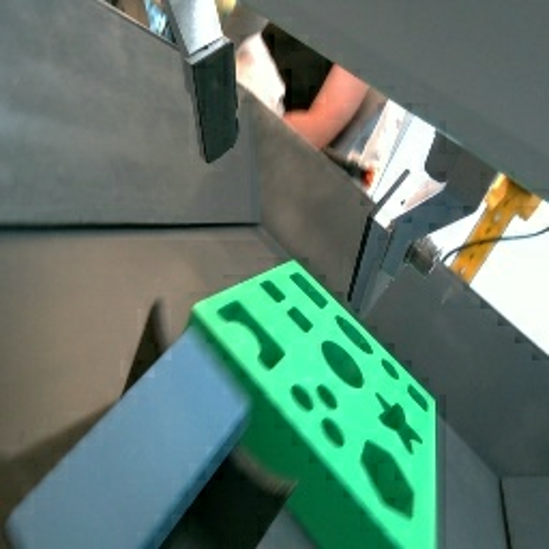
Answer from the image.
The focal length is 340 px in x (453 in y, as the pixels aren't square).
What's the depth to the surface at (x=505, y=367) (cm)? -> 49.0cm
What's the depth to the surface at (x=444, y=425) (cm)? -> 50.4cm
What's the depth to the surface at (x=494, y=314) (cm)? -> 50.2cm
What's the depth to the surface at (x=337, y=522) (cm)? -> 24.3cm
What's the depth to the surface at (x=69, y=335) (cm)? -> 25.9cm
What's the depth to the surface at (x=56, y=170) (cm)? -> 33.0cm
